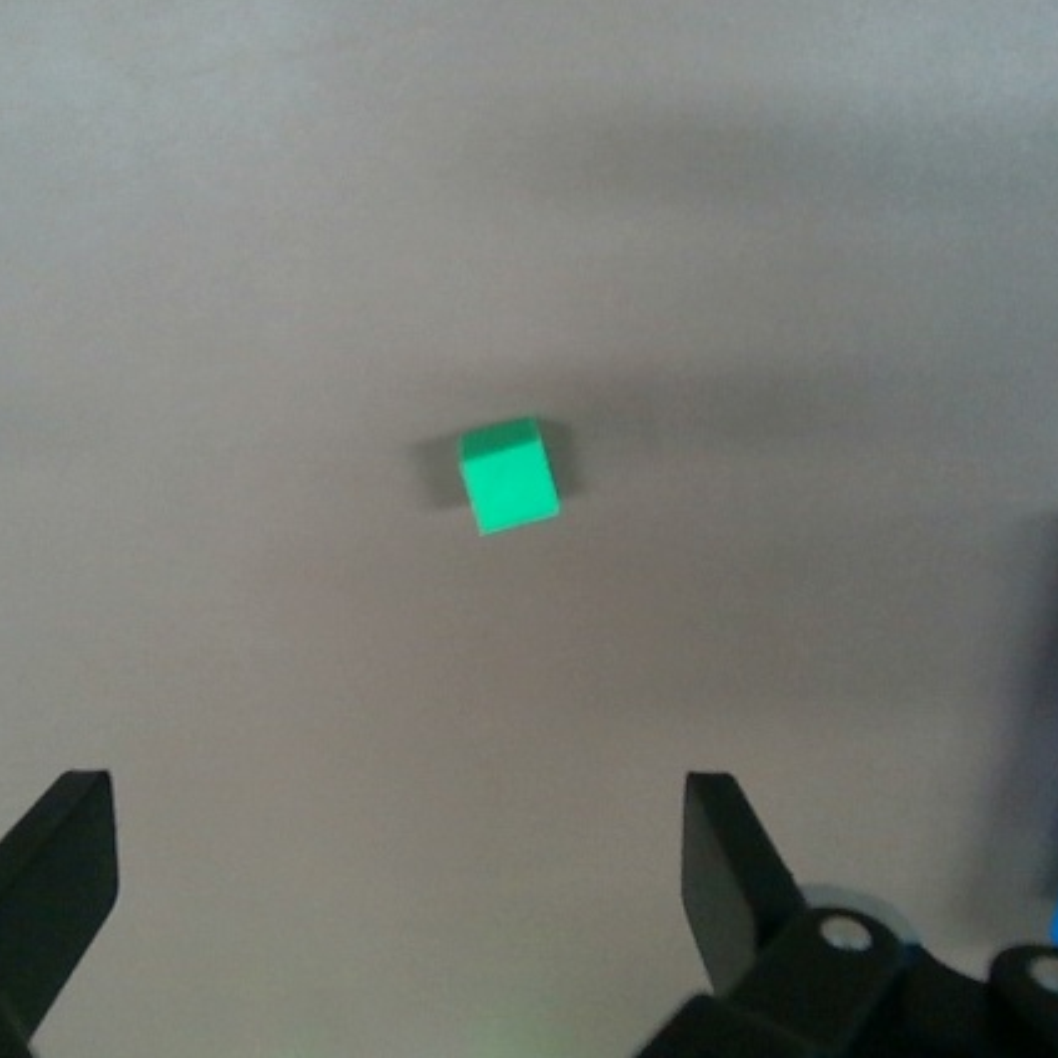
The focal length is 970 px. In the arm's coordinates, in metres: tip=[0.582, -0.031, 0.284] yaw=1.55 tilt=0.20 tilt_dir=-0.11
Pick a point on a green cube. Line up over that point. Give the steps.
Green cube: at (507, 472)
Where the gripper would land: (449, 432)
Gap right in the picture ~ 0.025 m
Gap up in the picture ~ -0.010 m
Picture right, in the arm's axes = (cos(yaw), sin(yaw)) = (cos(1.55), sin(1.55)) = (0.021, 1.000)
Picture up, in the arm's axes = (-sin(yaw), cos(yaw)) = (-1.000, 0.021)
Move = gap right * picture right + gap up * picture up = 0.025 * (0.021, 1.000) + (-0.010) * (-1.000, 0.021) = (0.011, 0.025) m
New position = tip + move = (0.582, -0.031) + (0.011, 0.025) = (0.593, -0.006) m
Distance to move = sqrt(0.011**2 + 0.025**2) = 0.027 m
Lined up before moving (within 0.02 m)? 0.027 >= 0.02, so no
